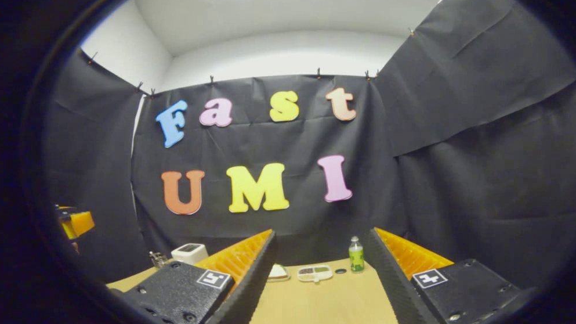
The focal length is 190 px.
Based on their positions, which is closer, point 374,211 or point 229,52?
point 374,211

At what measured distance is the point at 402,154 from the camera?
99.1cm

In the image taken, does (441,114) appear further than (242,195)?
No

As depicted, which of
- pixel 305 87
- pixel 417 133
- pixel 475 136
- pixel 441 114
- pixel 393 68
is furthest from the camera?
pixel 305 87

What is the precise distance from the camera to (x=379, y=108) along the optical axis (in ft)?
4.017

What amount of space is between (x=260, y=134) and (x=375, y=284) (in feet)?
3.786

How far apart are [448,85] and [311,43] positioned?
199.1 cm

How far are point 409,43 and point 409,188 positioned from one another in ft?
3.433

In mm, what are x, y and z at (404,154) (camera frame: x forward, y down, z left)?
(982, -53, -708)

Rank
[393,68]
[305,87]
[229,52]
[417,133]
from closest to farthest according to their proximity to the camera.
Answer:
[417,133] → [393,68] → [305,87] → [229,52]

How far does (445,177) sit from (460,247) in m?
0.408

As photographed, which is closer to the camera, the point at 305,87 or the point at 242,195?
the point at 242,195

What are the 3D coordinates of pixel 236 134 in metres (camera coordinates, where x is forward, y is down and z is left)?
(1.220, -0.206, 0.353)

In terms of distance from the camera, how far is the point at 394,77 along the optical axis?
39.85 inches

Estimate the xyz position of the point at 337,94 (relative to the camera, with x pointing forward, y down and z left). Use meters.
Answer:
(1.305, -0.588, -0.361)

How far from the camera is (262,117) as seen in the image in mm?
1276

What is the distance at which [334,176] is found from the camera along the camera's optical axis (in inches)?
43.92

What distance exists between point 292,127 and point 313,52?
55.19 inches

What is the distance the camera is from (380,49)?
1.944 meters

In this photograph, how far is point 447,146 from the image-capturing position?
626mm

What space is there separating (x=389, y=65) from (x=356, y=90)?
0.359 m

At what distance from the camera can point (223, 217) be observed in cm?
104.8

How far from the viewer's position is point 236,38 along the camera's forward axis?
6.716 feet
